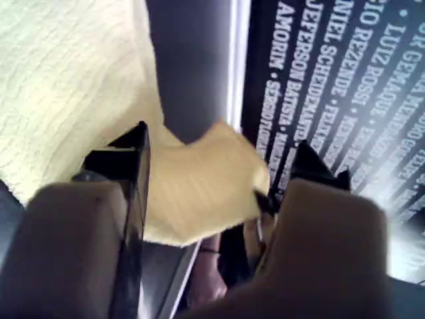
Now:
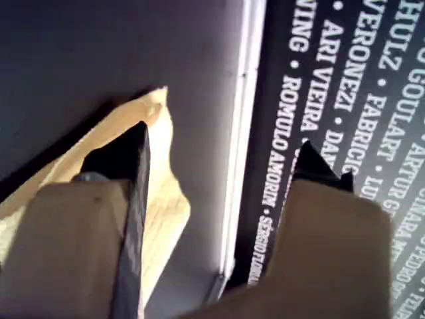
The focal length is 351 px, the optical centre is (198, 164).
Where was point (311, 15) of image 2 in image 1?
out of view
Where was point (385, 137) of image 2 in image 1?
out of view
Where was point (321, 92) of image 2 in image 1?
out of view
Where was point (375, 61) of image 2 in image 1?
out of view
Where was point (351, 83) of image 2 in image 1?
out of view
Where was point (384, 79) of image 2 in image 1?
out of view
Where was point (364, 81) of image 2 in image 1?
out of view
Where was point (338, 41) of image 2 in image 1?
out of view
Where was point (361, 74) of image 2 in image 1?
out of view
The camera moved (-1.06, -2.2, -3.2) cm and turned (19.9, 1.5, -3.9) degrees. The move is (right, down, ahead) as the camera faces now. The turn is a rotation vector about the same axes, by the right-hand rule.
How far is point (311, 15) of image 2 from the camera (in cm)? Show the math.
In image 1: out of view, so can't triangulate
Estimated depth ≈ 49.3 cm
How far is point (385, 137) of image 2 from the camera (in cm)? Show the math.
In image 1: out of view, so can't triangulate
Estimated depth ≈ 56.4 cm
